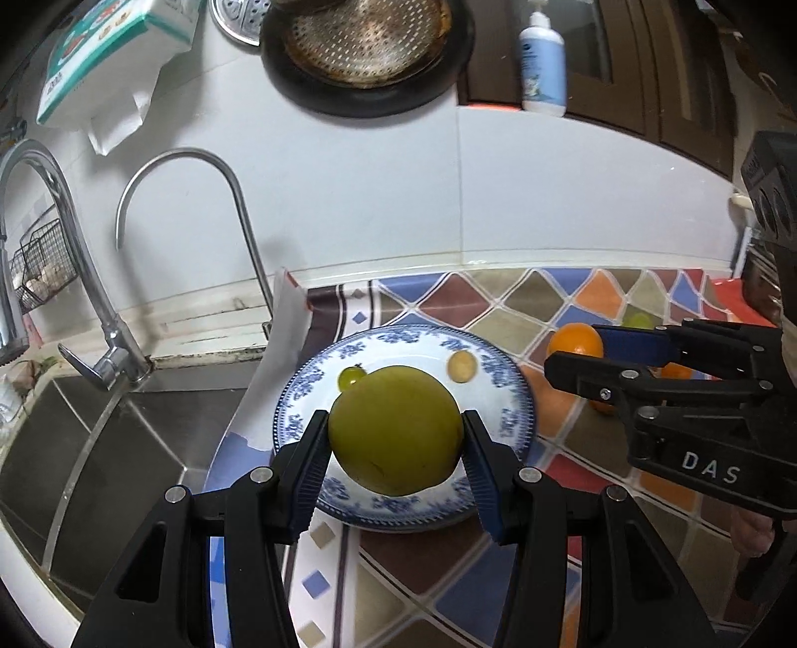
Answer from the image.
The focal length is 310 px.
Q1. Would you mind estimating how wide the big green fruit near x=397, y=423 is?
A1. Around 48 mm.

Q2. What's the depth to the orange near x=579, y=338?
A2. Around 134 mm.

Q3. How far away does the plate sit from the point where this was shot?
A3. Around 252 mm.

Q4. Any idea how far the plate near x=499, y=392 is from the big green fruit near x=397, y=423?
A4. Around 179 mm.

